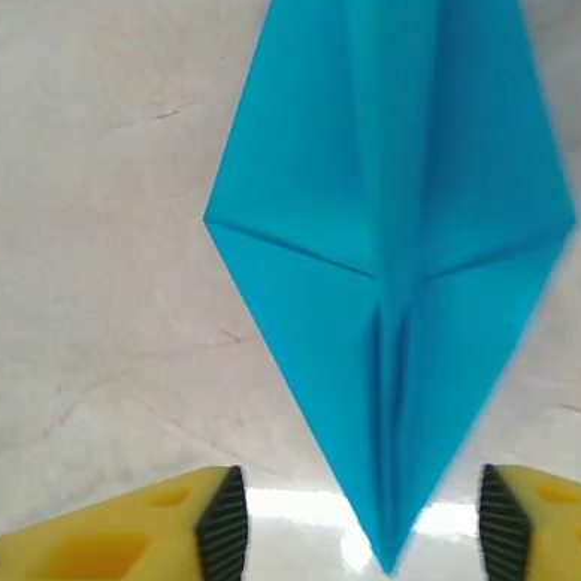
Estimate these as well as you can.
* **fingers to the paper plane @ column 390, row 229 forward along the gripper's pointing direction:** 10 centimeters
